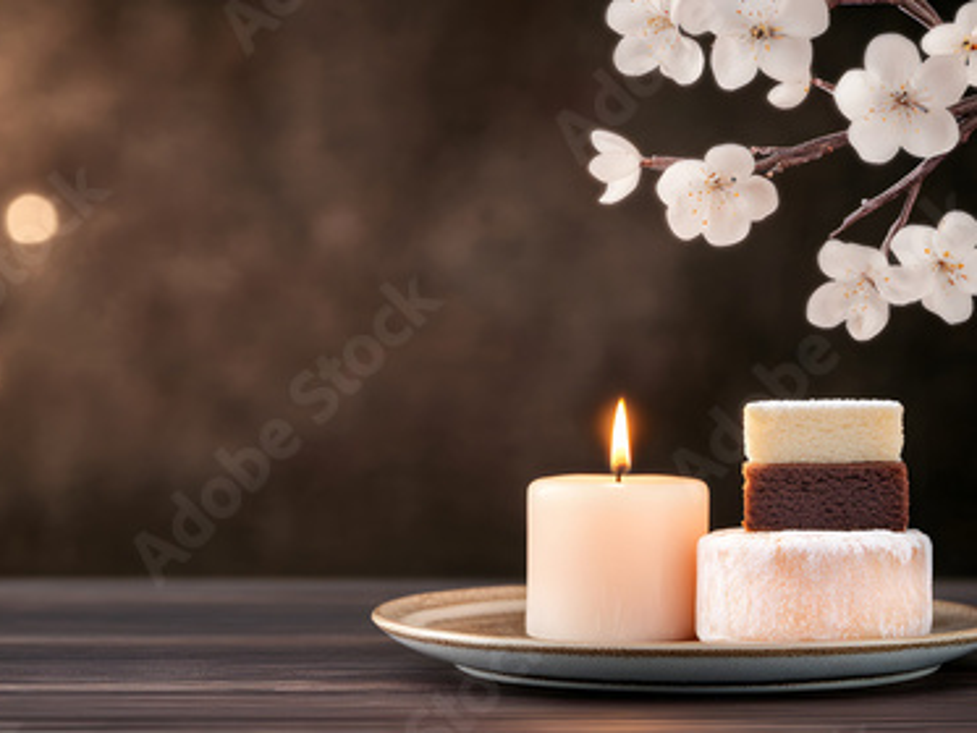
Input: Looking at the picture, what's the actual width of the layered cake slice near (818,532)? Roughly is fine.
Output: ~78 mm
Input: I need the width of the lit white pillar candle near (614,553). Roughly is fine.
Output: ~59 mm
Input: what length is the chocolate cake layer near (826,496)
Roughly is fine.
Output: ~52 mm
Input: What distance separates the lit white pillar candle near (614,553) from the layered cake slice near (818,532)? Roughly is fine.
Output: ~65 mm
Input: How far is the chocolate cake layer near (826,496) from where the picture was taken? Roughly is fine.
Output: ~738 mm
Input: Compute the real length of the yellow sponge cake layer near (823,430). Roughly is fine.
Output: ~50 mm
